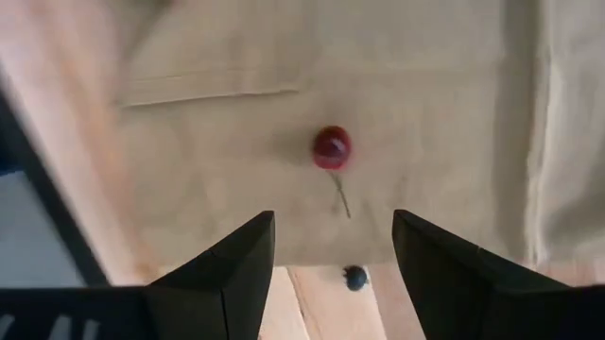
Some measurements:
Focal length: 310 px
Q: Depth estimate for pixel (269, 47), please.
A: about 6.1 inches
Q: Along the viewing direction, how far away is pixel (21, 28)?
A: about 6.7 inches
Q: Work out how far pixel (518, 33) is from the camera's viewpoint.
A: about 5.9 inches
